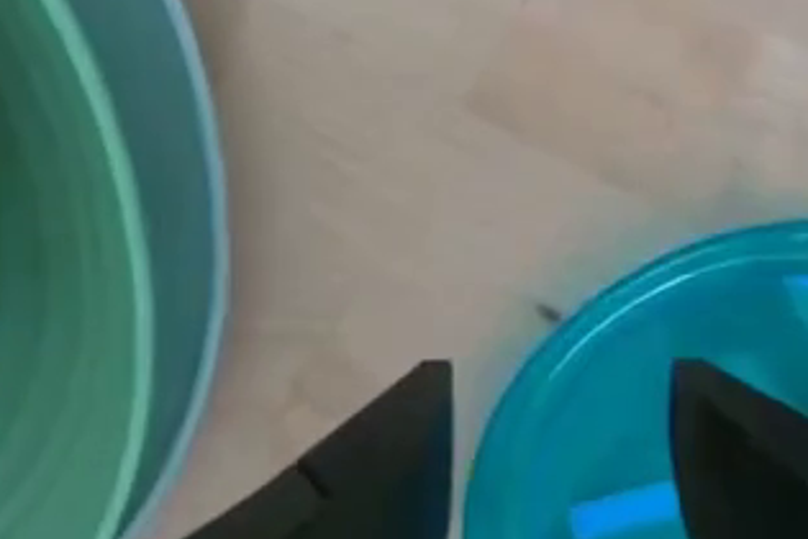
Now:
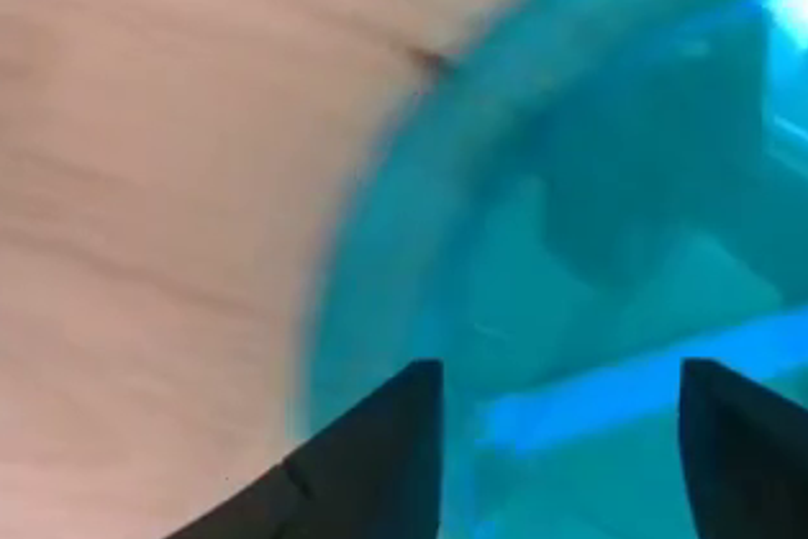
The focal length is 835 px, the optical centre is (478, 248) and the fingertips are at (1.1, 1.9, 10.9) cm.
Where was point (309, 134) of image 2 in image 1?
[482, 349]
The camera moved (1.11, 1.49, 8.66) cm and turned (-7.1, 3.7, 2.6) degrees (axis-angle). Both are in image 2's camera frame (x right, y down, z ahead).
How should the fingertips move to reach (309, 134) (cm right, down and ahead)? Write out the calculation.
In image 1: (482, 349)
Lens distortion: small
Without the rotation = (482, 349) rotated by (7.1, -3.7, -2.6) degrees = (430, 246)
Shift in x = 430 - 309 = 121 px
Pixels from centre = 430 - 478 = -48 px
Depth = (focal length * move right - pixels from centre * move ahead) / shift = (835 * 1.11 - (-48) * 8.66) / 121 = (926.85 - (-415.68)) / 121 = 1342.53 / 121 = 11.1 cm
Right of the camera = (x - centre x) * depth / focal length = (309 - 478) * 11.1 / 835 = -2.2 cm
Down from the camera = (y - centre y) * depth / focal length = (134 - 248) * 11.1 / 835 = -1.5 cm
Offset = (right, down, depth) - fingertips = (-2.2, -1.5, 11.1) - (1.1, 1.9, 10.9) = (-3.3, -3.4, 0.2) cm
Between the fingers? no
